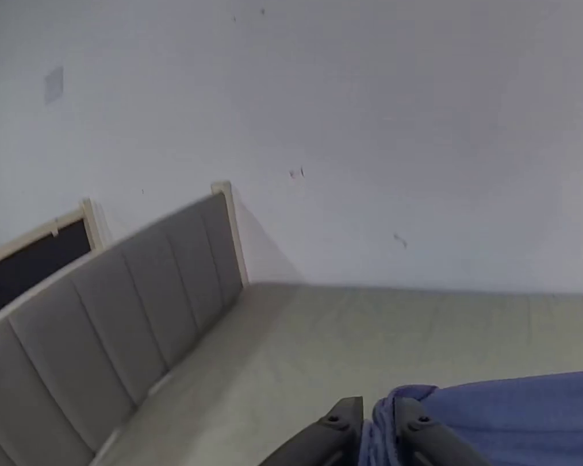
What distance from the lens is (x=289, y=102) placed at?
39.25 inches

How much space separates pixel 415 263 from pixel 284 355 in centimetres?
51.6

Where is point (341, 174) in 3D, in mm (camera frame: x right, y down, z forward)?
(152, -183, 1007)

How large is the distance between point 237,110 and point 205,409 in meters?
0.896

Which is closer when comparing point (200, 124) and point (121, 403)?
point (121, 403)

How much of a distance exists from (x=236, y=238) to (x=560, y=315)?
1.117m

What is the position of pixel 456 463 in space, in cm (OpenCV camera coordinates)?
(3.6, 5.5, 5.7)

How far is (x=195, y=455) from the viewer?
21.39 inches

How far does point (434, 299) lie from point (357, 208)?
1.241 feet

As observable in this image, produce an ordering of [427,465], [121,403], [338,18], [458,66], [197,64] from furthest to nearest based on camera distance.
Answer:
[197,64] → [338,18] → [458,66] → [121,403] → [427,465]

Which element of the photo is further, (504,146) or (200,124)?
(200,124)

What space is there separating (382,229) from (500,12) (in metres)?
0.770

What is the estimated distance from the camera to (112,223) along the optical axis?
1509 mm

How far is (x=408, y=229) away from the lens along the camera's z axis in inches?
38.51

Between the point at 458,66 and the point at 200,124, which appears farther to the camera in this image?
the point at 200,124

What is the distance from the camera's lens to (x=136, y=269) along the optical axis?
0.756 m

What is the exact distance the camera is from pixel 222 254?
1.100m

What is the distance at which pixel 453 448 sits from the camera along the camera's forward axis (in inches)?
2.52

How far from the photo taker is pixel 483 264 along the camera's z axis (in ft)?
2.987

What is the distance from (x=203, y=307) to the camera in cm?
98.5

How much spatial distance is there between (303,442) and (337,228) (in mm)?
1010

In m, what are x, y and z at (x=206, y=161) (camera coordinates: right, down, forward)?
(-0.319, -0.261, 1.178)

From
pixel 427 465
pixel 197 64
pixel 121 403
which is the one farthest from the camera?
pixel 197 64
